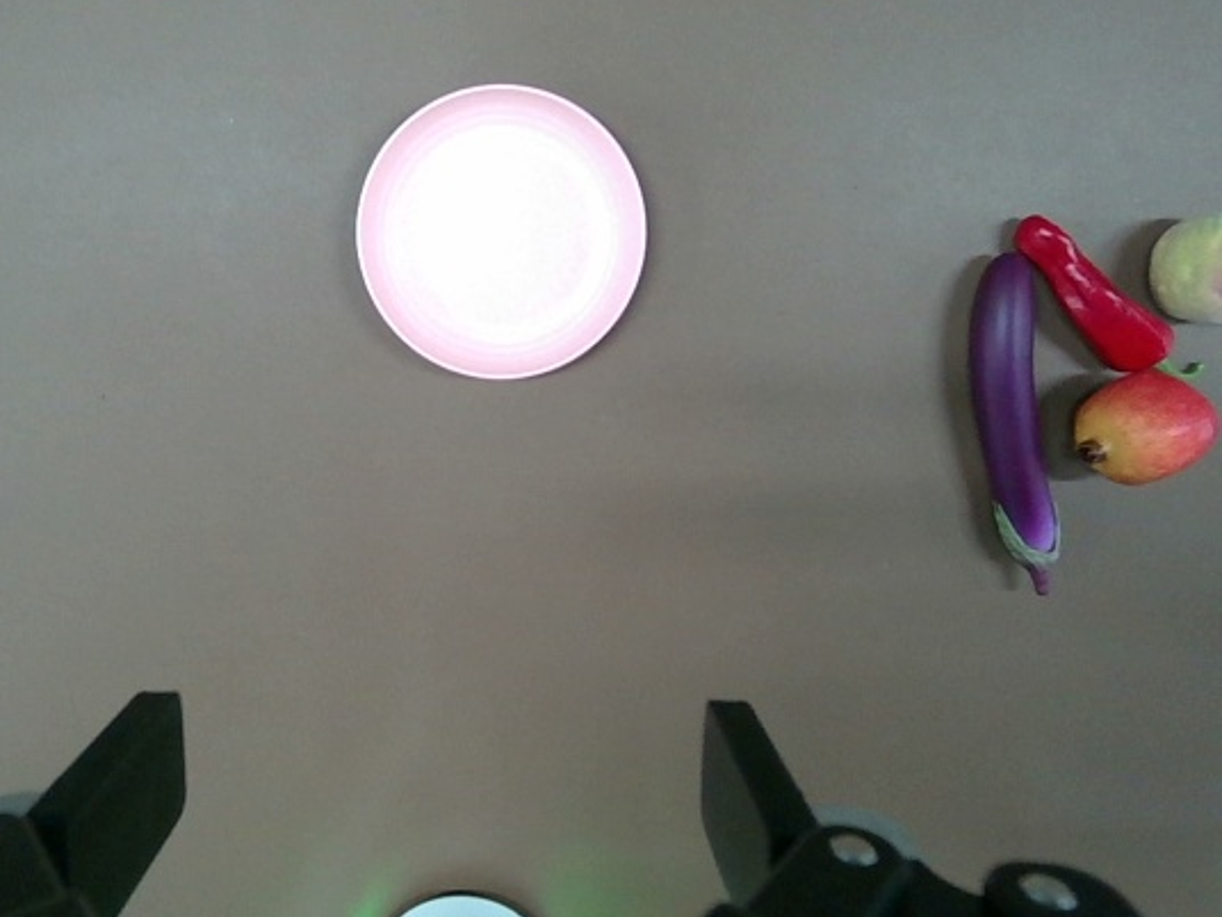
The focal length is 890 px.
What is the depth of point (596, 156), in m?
0.602
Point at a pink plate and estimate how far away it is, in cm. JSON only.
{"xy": [498, 233], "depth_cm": 62.3}
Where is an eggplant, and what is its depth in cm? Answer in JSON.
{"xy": [1011, 411], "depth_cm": 61.3}
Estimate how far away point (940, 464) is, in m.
0.657
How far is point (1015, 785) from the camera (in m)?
0.698
